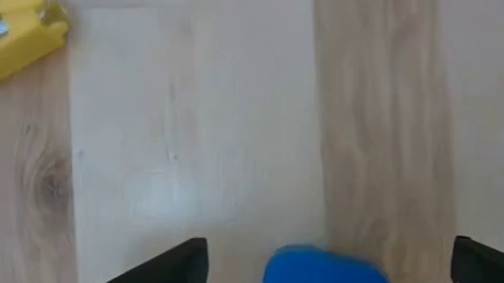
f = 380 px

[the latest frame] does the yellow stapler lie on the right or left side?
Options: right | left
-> left
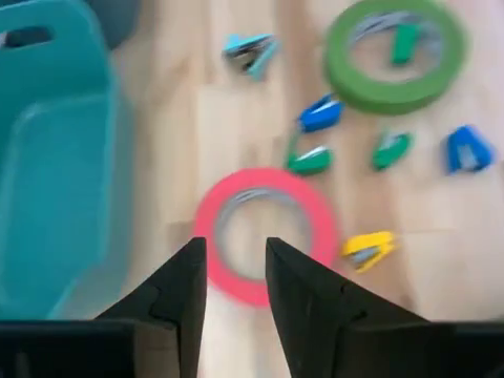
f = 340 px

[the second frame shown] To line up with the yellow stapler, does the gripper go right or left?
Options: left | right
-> right
